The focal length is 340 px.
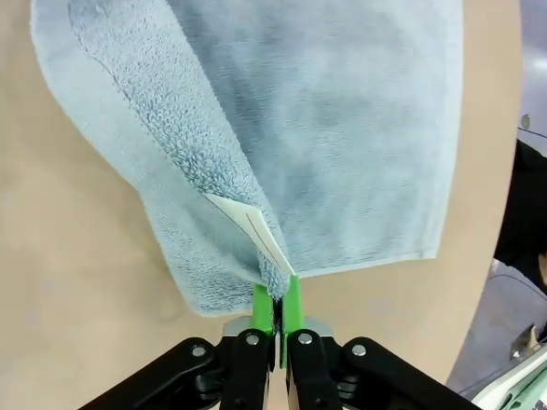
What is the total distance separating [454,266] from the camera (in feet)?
0.912

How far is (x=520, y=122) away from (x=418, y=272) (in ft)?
5.341

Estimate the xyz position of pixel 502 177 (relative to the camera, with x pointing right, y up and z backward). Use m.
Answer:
(0.208, 0.026, -0.257)

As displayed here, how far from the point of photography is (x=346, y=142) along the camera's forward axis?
20.7cm

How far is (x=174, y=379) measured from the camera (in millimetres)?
84

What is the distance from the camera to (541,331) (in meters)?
2.304

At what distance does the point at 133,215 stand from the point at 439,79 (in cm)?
22.1

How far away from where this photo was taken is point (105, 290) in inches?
8.02

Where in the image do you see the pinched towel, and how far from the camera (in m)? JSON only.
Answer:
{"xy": [338, 104], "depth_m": 0.197}

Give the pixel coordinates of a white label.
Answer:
(250, 226)

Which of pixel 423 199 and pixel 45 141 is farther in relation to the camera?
pixel 423 199

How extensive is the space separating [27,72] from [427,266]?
1.062ft

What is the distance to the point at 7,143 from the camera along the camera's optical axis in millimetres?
155

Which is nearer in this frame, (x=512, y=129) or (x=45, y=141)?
(x=45, y=141)

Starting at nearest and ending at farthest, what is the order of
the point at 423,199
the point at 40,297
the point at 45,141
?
the point at 45,141 < the point at 40,297 < the point at 423,199

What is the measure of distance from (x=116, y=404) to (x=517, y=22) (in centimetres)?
35.6

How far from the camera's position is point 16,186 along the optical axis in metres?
0.165

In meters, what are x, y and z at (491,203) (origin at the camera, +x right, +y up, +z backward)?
(0.199, 0.002, -0.264)

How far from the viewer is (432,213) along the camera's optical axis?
246 millimetres
